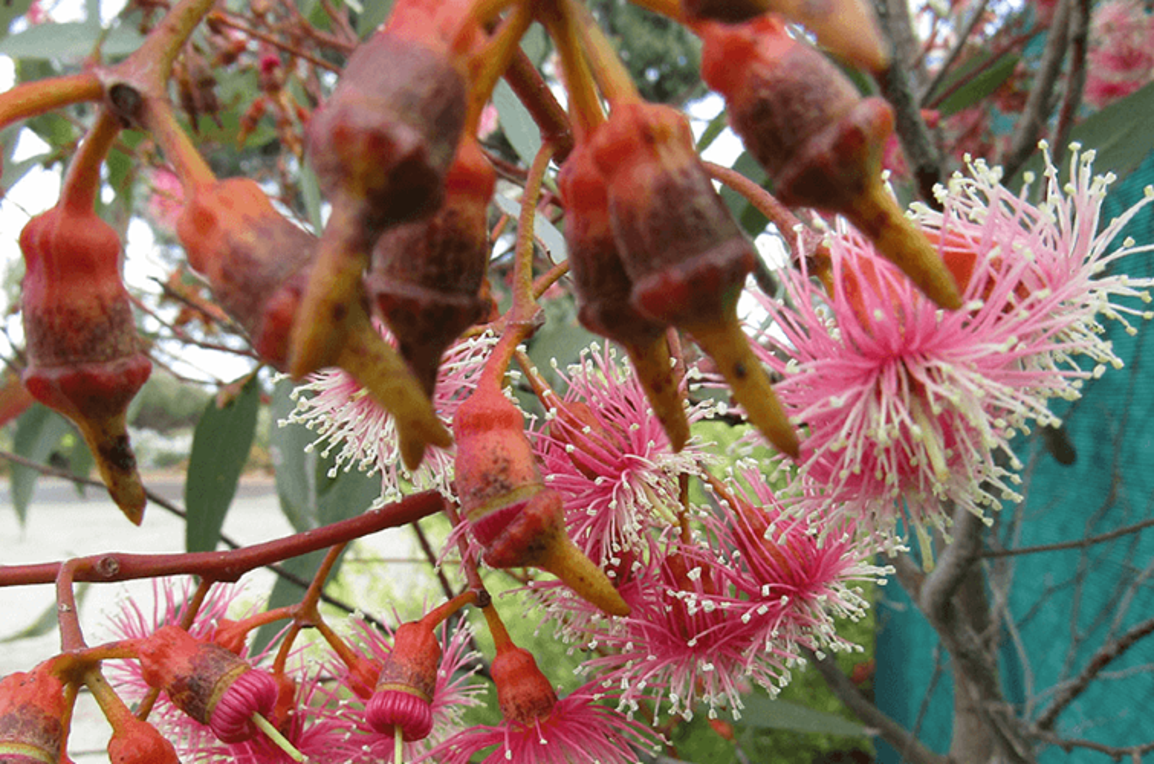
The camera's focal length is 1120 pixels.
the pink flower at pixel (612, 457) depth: 147 millimeters.
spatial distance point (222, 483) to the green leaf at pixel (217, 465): 6 millimeters.
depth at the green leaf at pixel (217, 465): 241 millimeters.
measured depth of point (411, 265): 88 millimeters.
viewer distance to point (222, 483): 236 millimeters.
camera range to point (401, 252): 89 millimeters.
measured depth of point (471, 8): 85 millimeters.
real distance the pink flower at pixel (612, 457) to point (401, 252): 64 millimeters.
